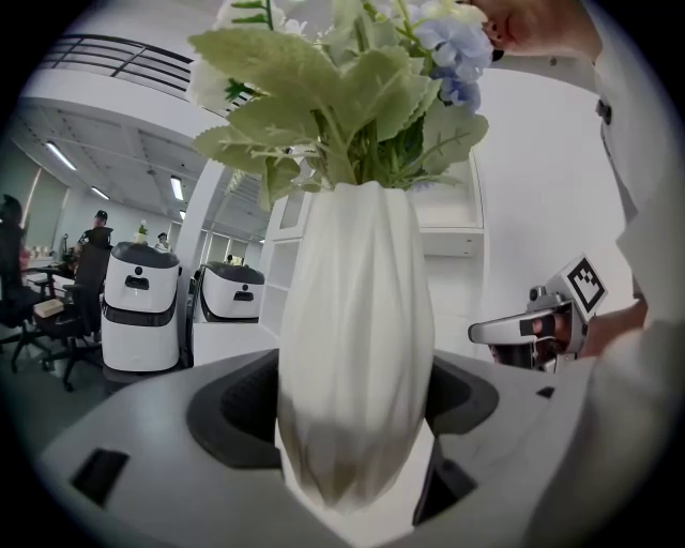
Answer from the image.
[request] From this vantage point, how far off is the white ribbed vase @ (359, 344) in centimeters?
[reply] 6.7 centimetres
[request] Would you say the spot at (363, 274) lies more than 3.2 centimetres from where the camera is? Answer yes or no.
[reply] Yes
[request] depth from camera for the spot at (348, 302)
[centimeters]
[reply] 6.9 centimetres
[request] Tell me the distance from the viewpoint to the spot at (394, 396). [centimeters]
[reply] 6.4 centimetres
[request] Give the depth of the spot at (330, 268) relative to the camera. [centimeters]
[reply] 7.1 centimetres
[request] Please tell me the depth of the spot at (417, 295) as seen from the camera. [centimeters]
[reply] 7.4 centimetres
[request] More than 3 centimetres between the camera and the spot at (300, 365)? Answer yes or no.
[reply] Yes
